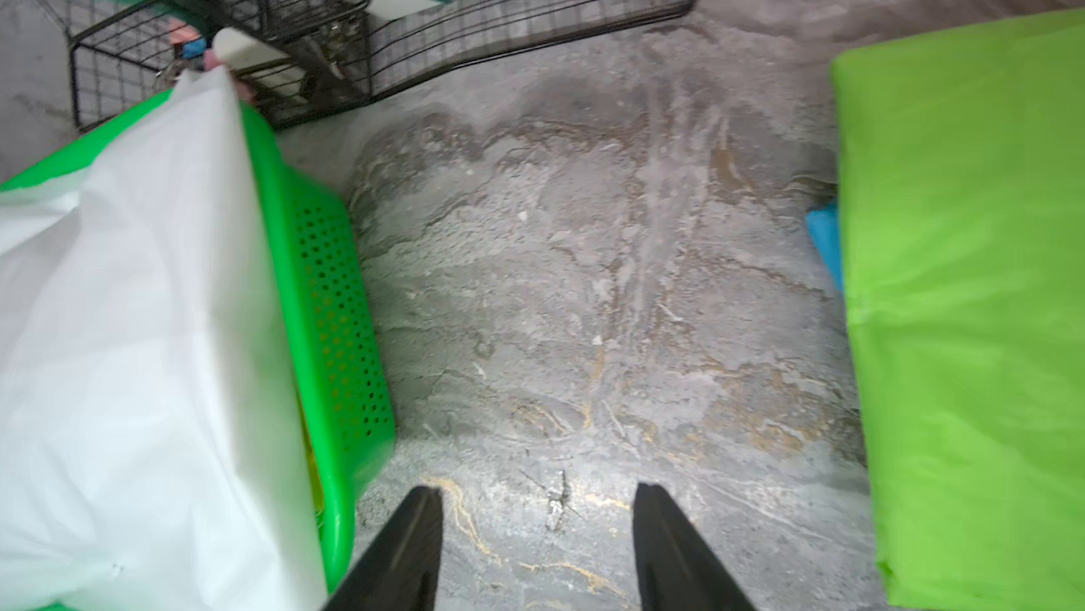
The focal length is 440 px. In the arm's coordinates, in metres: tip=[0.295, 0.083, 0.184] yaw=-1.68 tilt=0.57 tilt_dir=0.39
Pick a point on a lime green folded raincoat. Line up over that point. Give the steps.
Lime green folded raincoat: pixel (1025, 314)
Going straight down, the gripper lands at: (635, 361)
Error right in the image ≈ 0.153 m
Error up in the image ≈ 0.034 m
Image right, in the arm's axes = (cos(yaw), sin(yaw)) = (cos(-1.68), sin(-1.68)) = (-0.109, -0.994)
Image up, in the arm's axes = (-sin(yaw), cos(yaw)) = (0.994, -0.109)
Move = error right × image right + error up × image up = 0.153 × (-0.109, -0.994) + 0.034 × (0.994, -0.109) = (0.017, -0.156) m
Target = tip + move = (0.295, 0.083) + (0.017, -0.156) = (0.312, -0.073) m
Distance to move = √(0.017² + (-0.156)²) = 0.157 m
Lined up to begin with (within 0.02 m)? 0.157 ≥ 0.02, so no
